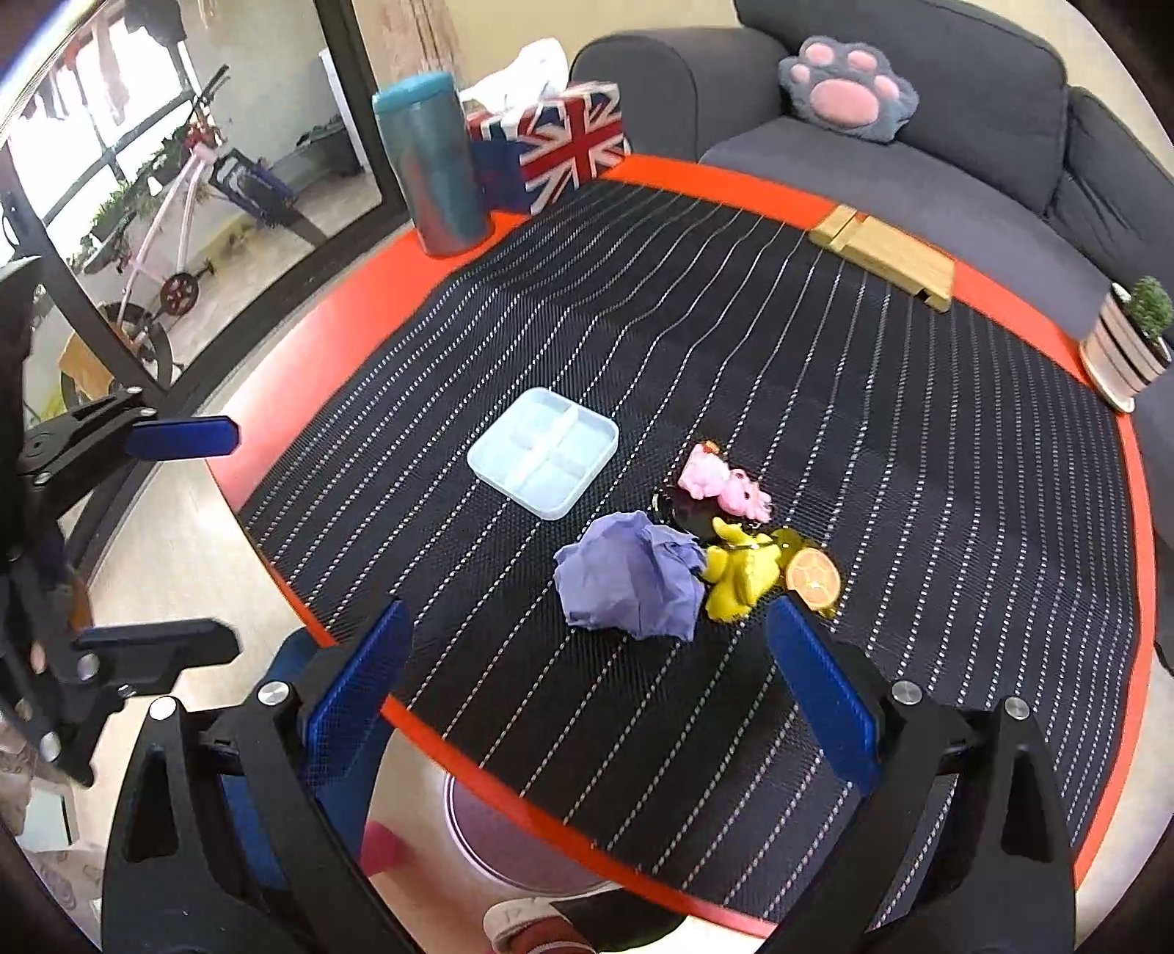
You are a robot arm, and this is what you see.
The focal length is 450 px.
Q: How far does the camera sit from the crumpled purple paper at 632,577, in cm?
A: About 14.9 cm from the camera.
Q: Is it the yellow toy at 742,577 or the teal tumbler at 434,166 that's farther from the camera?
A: My answer is the teal tumbler.
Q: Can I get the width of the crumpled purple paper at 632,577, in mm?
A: 50 mm
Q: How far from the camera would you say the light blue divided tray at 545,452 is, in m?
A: Approximately 0.212 m.
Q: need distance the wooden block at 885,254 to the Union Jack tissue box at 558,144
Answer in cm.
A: approx 29.5 cm
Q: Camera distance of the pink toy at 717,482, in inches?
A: Estimated at 7.2 in.
